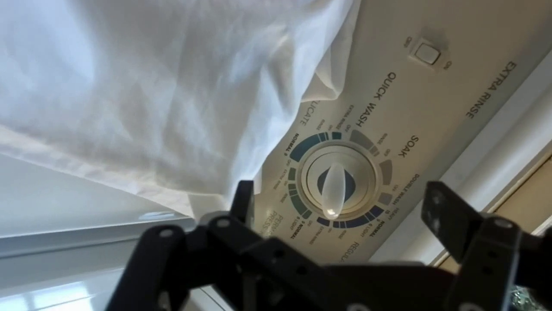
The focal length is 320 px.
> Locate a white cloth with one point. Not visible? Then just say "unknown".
(185, 91)
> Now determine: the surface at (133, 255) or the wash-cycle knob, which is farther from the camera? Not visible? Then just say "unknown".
the wash-cycle knob
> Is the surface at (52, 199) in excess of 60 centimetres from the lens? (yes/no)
no
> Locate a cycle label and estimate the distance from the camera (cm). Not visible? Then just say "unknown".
(310, 114), 26.2 centimetres
